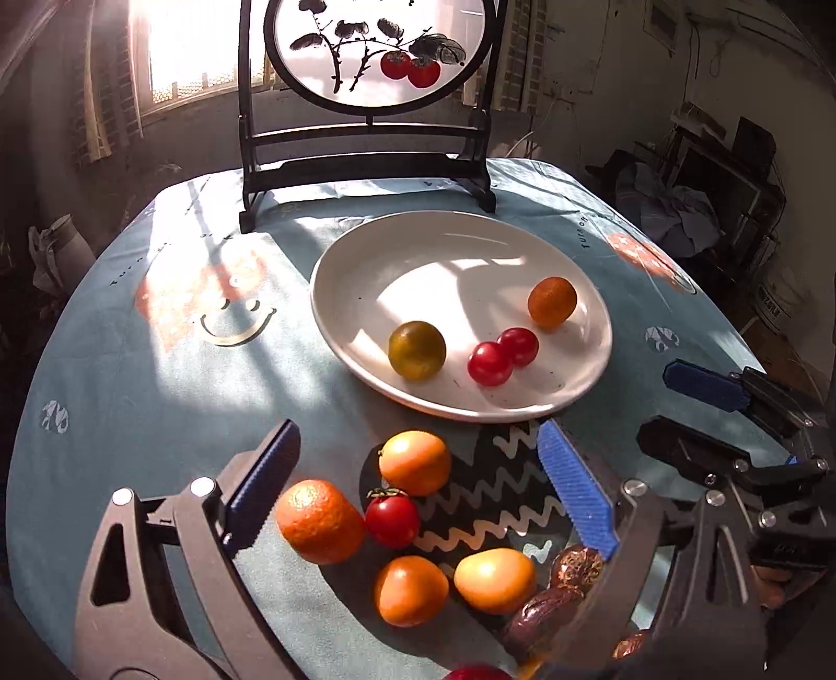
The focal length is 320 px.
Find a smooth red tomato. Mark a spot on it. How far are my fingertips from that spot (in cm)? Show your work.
Where the fingertips would meet: at (417, 416), depth ≈ 13.1 cm
Smooth red tomato: at (489, 364), depth ≈ 21.0 cm
Ahead = object depth - fingertip depth = 21.0 - 13.1 = 7.9 cm
Right of the fingertips ≈ 4.7 cm
Down from the fingertips ≈ -1.3 cm
Distance = √(ahead² + right² + down²) = √(7.9² + 4.7² + (-1.3)²) = 9.3 cm
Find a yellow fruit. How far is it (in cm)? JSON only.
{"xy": [495, 581], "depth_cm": 11.5}
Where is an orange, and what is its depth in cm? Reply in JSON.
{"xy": [317, 520], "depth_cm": 12.1}
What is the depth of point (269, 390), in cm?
21.0
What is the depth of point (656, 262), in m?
0.385
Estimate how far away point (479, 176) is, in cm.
45.4
